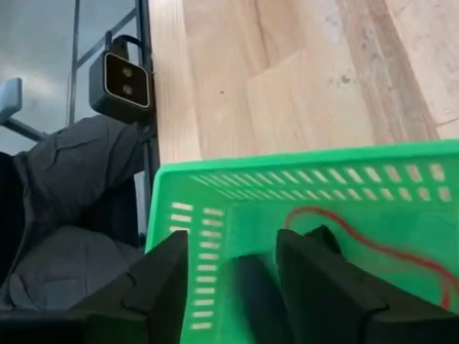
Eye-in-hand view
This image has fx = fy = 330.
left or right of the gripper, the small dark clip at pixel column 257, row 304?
From what I can see, right.
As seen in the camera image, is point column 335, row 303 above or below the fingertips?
Point column 335, row 303 appears below the fingertips in the camera image.
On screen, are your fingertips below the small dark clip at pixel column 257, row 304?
No.
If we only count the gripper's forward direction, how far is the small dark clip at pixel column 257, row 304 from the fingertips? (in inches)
Estimated 2.4 in.
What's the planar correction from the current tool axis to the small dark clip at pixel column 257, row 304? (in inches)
It's 0.9 in right and 3.0 in down in the gripper's frame.
